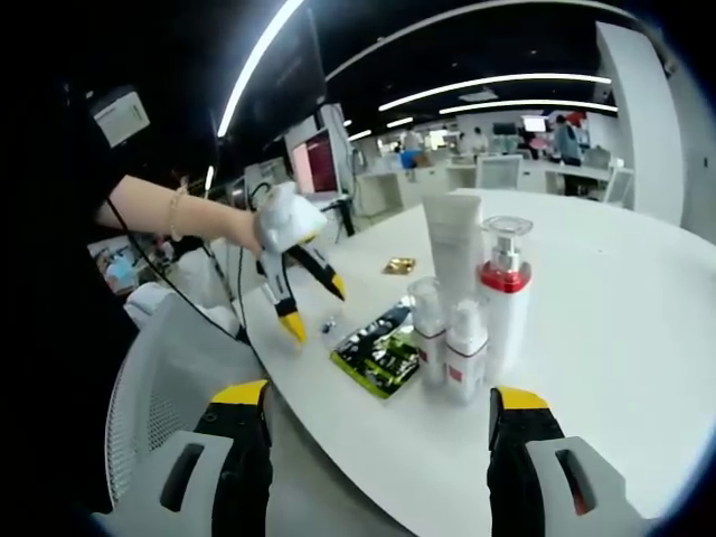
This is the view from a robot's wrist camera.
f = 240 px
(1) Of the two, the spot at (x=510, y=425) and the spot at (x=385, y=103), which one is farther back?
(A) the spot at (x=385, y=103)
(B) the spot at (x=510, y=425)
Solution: A
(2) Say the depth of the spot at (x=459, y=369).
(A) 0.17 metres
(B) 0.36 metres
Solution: A
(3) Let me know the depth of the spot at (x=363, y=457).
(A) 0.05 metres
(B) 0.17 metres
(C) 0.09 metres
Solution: B
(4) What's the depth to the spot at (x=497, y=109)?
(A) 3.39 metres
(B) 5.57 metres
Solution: A
